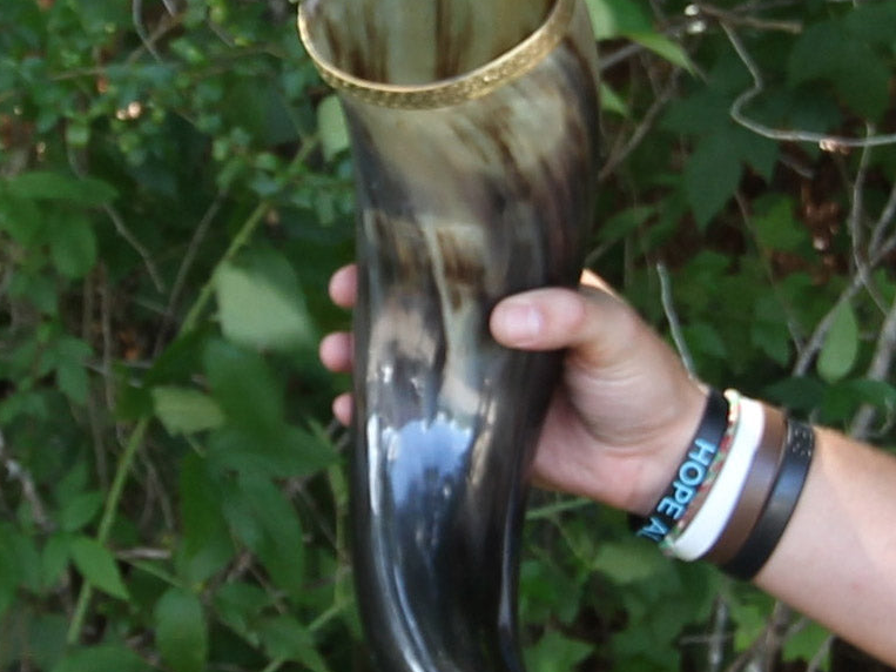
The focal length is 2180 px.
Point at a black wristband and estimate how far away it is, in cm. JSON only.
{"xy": [776, 505], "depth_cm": 88.8}
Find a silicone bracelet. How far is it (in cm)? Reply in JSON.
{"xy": [723, 488], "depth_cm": 89.2}
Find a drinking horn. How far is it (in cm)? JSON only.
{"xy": [426, 349], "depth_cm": 78.5}
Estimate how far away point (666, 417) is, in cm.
90.0
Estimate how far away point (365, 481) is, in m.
0.792
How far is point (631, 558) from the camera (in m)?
1.070
